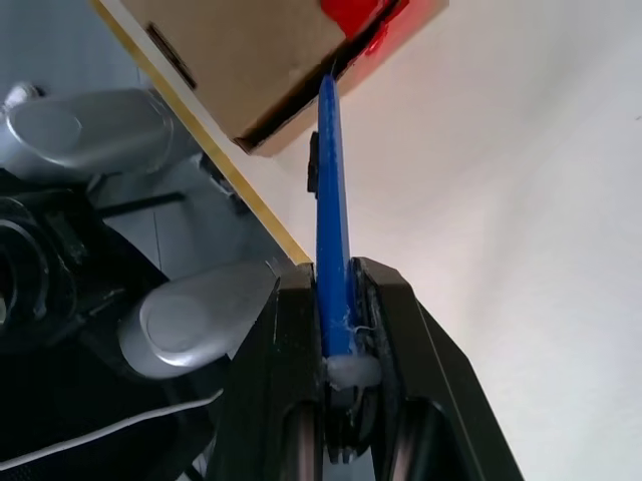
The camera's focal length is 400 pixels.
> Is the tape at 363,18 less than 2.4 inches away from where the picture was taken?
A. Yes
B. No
B
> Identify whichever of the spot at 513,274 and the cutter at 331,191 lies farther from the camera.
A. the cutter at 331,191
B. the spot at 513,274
B
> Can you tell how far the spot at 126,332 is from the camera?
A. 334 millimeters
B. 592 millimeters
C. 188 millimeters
A
